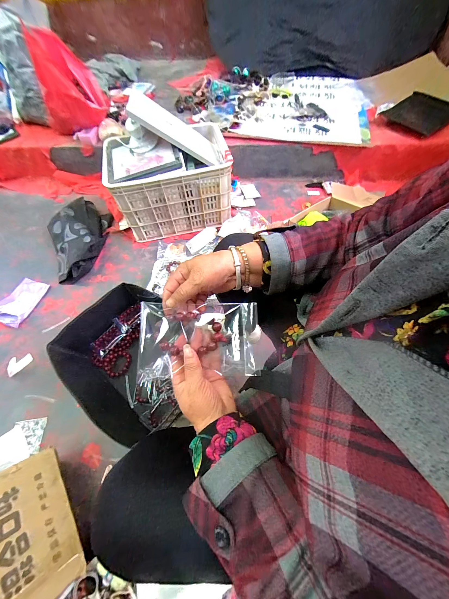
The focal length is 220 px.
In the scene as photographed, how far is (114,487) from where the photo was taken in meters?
0.281

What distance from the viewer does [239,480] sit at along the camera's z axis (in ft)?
0.742

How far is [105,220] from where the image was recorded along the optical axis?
1.150m

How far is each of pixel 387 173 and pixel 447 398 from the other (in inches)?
58.75

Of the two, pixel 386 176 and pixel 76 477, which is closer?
pixel 76 477

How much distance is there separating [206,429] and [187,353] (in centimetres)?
9.6

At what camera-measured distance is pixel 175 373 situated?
307mm

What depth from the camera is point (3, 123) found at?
4.245 feet

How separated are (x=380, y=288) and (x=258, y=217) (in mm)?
952

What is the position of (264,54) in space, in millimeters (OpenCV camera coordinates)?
(259, -1601, 1411)

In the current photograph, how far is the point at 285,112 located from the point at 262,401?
1.556 m

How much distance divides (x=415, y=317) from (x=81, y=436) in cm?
88.9

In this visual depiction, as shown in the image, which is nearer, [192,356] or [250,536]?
[250,536]

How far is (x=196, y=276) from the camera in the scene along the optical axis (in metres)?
0.289

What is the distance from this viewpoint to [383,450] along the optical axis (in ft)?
0.449

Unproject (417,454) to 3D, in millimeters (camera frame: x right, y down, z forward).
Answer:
(103, 82, 115)

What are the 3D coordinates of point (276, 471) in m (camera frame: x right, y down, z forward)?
(0.057, 0.188, 0.236)

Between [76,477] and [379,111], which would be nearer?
[76,477]

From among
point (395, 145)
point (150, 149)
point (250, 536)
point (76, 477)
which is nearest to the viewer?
point (250, 536)

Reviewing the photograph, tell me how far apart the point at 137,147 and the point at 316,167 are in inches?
37.39

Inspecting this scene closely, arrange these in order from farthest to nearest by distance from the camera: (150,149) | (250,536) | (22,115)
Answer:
(22,115) → (150,149) → (250,536)

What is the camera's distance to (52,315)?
89.3 cm

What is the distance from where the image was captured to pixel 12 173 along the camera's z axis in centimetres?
135.6
